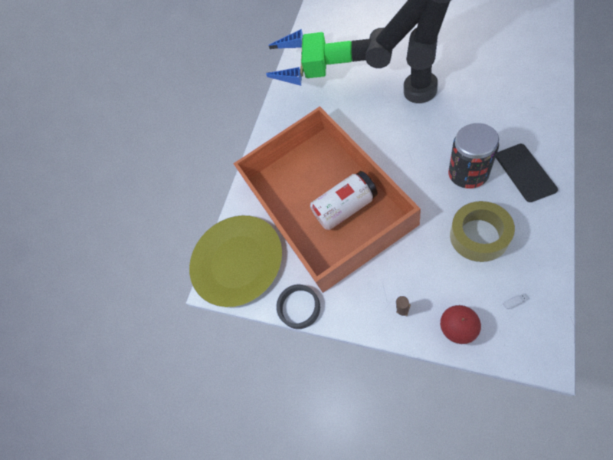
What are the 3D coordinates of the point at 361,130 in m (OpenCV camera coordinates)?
(0.142, -0.256, 1.006)

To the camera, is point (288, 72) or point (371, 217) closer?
point (371, 217)

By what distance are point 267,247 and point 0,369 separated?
6.420 feet

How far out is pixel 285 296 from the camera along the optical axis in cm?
84.2

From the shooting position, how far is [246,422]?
1617mm

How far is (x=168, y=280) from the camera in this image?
2.003m

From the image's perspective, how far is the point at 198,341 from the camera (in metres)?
1.822

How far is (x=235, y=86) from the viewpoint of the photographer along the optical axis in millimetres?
2533

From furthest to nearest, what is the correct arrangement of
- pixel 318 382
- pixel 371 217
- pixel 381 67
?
pixel 318 382, pixel 381 67, pixel 371 217

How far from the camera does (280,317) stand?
811 mm

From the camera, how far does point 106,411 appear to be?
177.4 cm

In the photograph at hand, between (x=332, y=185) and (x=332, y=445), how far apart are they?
109.8cm

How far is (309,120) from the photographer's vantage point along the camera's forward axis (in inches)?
38.62

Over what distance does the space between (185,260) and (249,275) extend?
1247 millimetres

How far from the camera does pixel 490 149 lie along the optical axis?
75.7cm

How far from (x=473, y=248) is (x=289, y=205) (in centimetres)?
42.6

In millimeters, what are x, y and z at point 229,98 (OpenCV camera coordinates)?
(-493, -842, 2495)

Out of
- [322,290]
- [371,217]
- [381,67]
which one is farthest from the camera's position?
[381,67]

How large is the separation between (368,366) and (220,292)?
0.949 meters

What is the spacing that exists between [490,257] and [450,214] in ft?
0.428

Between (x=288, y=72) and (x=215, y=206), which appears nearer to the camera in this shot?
(x=288, y=72)

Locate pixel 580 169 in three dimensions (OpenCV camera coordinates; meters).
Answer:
(1.242, -0.273, 1.766)
